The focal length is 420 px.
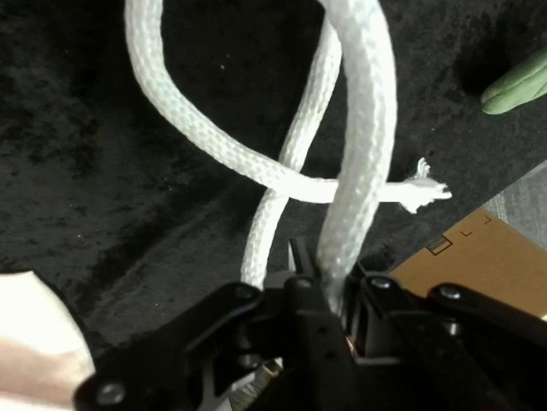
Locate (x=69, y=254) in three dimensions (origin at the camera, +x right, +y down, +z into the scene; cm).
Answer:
(-11.4, 2.7, 22.5)

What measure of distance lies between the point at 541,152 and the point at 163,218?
0.274 metres

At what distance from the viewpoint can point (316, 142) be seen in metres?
0.244

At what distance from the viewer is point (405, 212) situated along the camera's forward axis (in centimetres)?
30.5

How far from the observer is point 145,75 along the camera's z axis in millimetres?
168

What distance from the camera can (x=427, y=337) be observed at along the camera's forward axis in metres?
0.097

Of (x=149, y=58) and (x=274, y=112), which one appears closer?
(x=149, y=58)

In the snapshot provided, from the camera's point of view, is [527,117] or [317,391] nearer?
[317,391]

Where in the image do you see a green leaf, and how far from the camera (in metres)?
[542,72], 0.226 metres

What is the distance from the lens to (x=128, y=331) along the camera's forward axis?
0.897ft

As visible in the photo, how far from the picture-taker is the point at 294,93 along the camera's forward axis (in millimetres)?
220

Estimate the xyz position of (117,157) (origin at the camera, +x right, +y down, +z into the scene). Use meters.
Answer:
(-0.078, -0.024, 0.204)

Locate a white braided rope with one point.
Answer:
(362, 142)

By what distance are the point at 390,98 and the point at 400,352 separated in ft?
0.228

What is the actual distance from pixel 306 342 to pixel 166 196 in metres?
0.154

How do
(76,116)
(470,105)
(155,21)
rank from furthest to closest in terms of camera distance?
(470,105) > (76,116) > (155,21)

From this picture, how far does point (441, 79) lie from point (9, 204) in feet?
0.800

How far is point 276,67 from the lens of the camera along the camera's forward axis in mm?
209

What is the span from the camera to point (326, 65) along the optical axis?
0.205m
